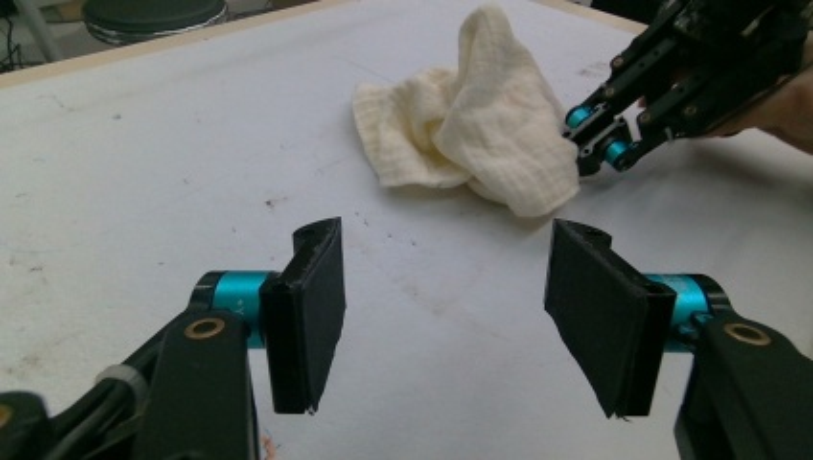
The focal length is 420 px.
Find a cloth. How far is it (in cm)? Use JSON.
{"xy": [480, 135], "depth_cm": 24.2}
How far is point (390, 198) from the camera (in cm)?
25.8
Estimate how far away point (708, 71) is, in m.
0.230
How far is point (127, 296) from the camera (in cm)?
19.5
